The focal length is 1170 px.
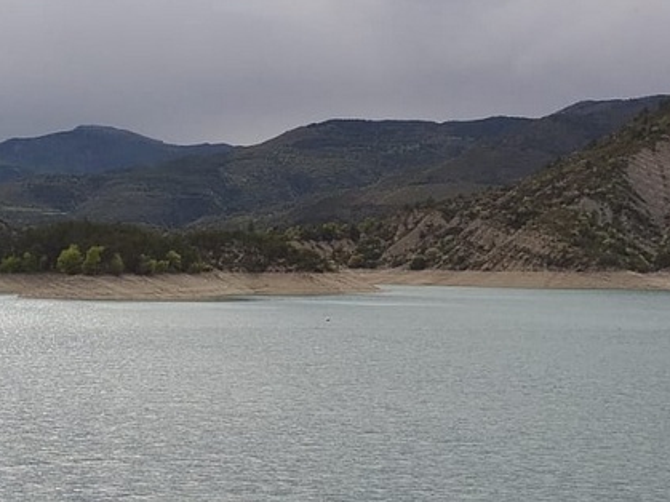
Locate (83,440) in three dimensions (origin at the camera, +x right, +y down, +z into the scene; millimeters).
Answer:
(-7486, 5679, 34215)

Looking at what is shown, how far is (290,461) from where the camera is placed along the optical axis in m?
31.5

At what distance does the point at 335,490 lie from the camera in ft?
90.1

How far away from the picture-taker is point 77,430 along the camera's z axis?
36147 millimetres

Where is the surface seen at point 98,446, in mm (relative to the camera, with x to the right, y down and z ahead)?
(-6800, 5656, 33016)

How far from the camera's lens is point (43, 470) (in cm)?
2890

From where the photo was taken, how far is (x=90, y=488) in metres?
26.8

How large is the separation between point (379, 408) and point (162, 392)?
31.3 feet

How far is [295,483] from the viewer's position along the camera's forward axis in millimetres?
28185

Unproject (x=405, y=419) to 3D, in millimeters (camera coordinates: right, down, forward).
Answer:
(2331, 5750, 40358)

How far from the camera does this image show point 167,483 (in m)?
27.7

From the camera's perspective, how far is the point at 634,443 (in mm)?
36457

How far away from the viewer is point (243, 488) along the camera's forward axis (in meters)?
27.4
